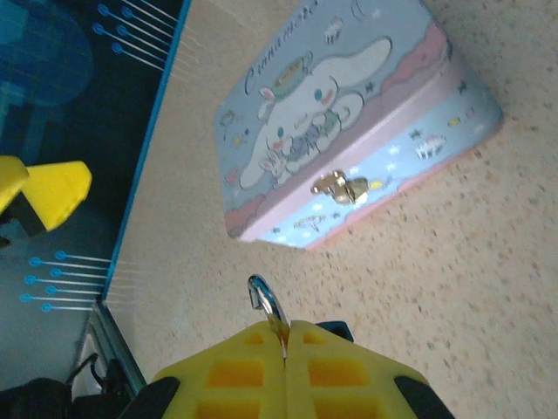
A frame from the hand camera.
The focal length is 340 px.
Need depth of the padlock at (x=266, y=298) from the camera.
9.1 centimetres

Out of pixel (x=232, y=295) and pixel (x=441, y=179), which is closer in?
pixel (x=441, y=179)

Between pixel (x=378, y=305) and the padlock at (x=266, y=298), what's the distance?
15.5 centimetres

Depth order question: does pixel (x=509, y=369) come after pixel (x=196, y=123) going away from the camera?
no

